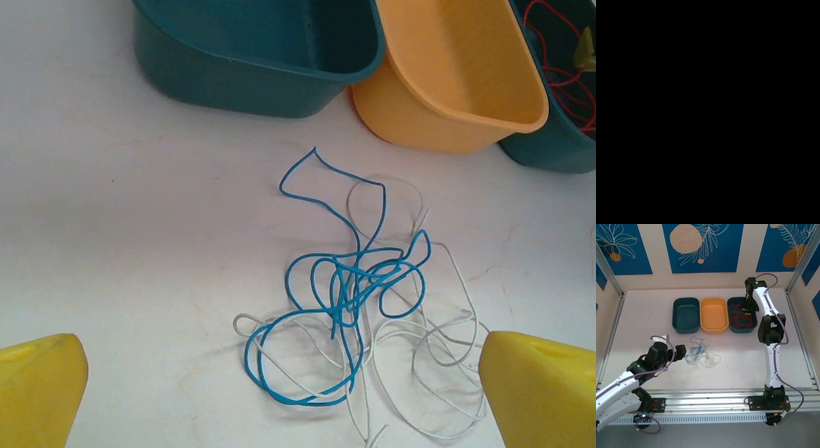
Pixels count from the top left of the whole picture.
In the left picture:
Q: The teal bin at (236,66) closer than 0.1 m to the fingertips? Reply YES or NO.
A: NO.
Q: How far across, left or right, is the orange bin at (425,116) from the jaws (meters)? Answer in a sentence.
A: Relative to the jaws, the side-to-side position of the orange bin at (425,116) is 0.102 m to the right.
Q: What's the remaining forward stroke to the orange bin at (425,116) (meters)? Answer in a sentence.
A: Measured along the approach axis, the fingertips are short of the orange bin at (425,116) by 0.206 m.
